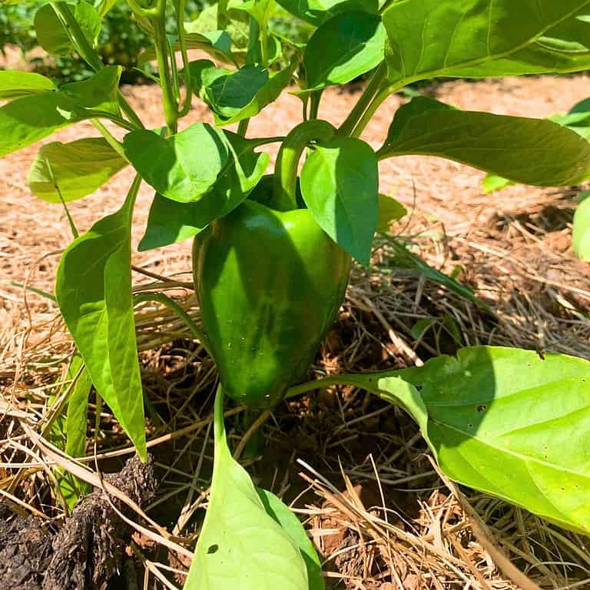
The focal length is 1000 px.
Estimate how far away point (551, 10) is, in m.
0.429
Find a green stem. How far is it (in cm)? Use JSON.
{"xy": [165, 74], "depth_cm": 47.9}
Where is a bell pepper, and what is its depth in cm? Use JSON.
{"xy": [269, 285], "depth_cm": 49.6}
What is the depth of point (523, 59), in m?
0.453
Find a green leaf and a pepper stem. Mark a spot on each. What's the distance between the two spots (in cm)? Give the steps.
Green leaf: at (106, 315), depth: about 48.0 cm
Pepper stem: at (293, 158), depth: about 49.5 cm
Difference across the image: about 11.8 cm
Depth difference = 49.5 - 48.0 = 1.5 cm
Total distance = sqrt(difference across the image^2 + depth difference^2) = sqrt(11.8^2 + 1.5^2) = 11.9 cm
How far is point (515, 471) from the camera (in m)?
0.494
